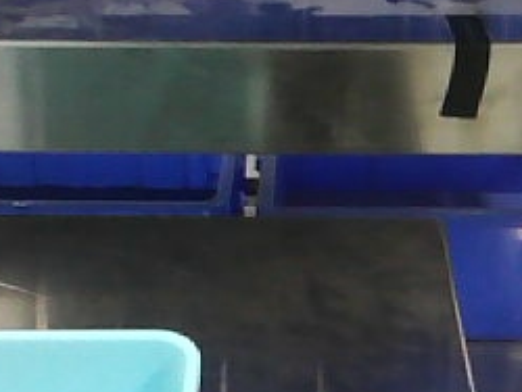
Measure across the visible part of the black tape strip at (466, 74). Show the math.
Real size: about 5.1 cm
Edge pixels: (463, 118), (470, 16)
Size in the image = sqrt((470 - 463)^2 + (118 - 16)^2) = 102 px
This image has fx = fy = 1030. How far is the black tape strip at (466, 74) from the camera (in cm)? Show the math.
Depth = focal length * real size / size in the image = 1030 * 5.1 / 102 = 51.5 cm
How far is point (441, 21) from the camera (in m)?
0.519
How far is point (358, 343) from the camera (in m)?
0.484
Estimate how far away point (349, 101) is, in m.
0.515
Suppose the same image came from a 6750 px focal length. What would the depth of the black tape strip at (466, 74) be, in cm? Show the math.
Depth = focal length * real size / size in the image = 6750 * 5.1 / 102 = 337.5 cm
